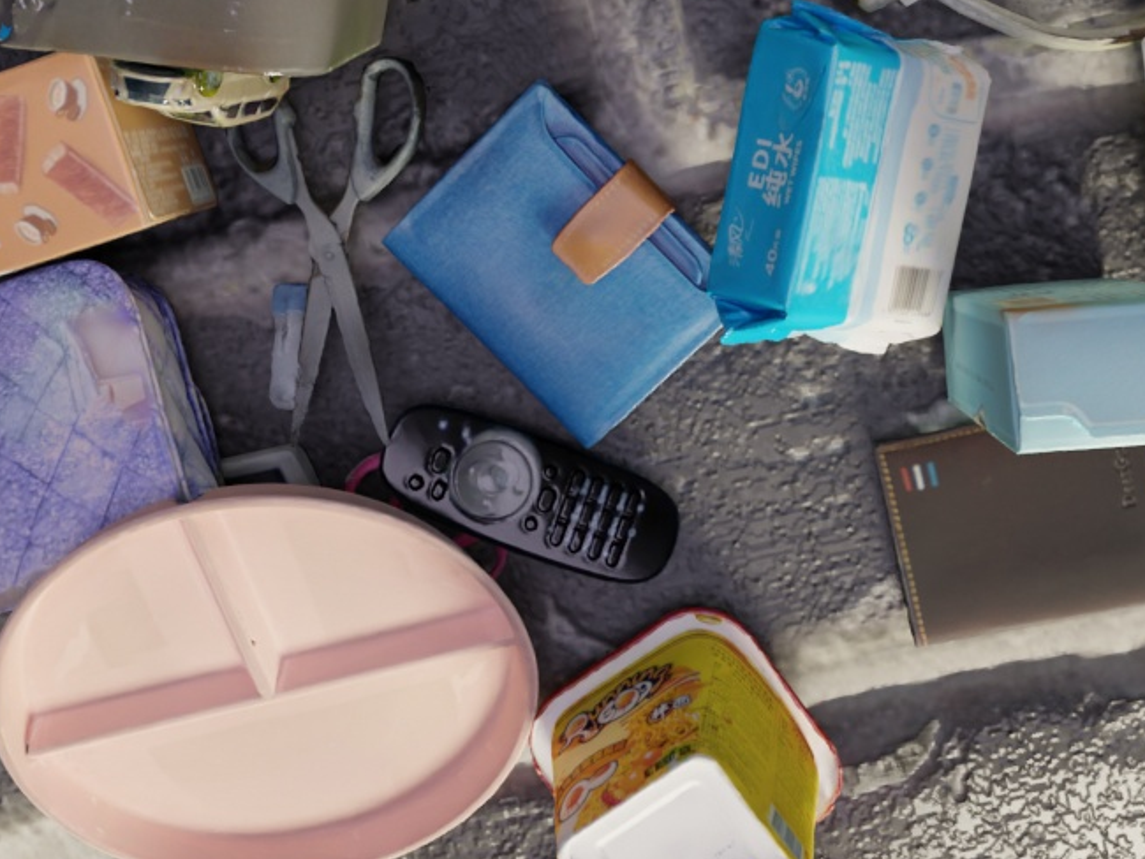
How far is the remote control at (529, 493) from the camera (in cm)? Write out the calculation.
Opposite edges: (384, 446), (675, 543)
True span across the line of sight: about 13.6 cm
Span in the image = sqrt((675 - 384)^2 + (543 - 446)^2) = 307 px
Focal length: about 1620 px
Distance from the camera = focal length * true span / span in the image = 1620 * 13.6 / 307 = 71.8 cm
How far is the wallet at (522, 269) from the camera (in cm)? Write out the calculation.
Opposite edges: (459, 160), (670, 377)
True span across the line of sight: about 13.1 cm
Span in the image = sqrt((670 - 459)^2 + (377 - 160)^2) = 303 px
Distance from the camera = focal length * true span / span in the image = 1620 * 13.1 / 303 = 70.0 cm
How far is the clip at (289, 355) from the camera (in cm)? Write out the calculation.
Opposite edges: (290, 283), (280, 409)
True span across the line of sight: about 5.7 cm
Span in the image = sqrt((290 - 280)^2 + (409 - 283)^2) = 126 px
Distance from the camera = focal length * true span / span in the image = 1620 * 5.7 / 126 = 73.3 cm
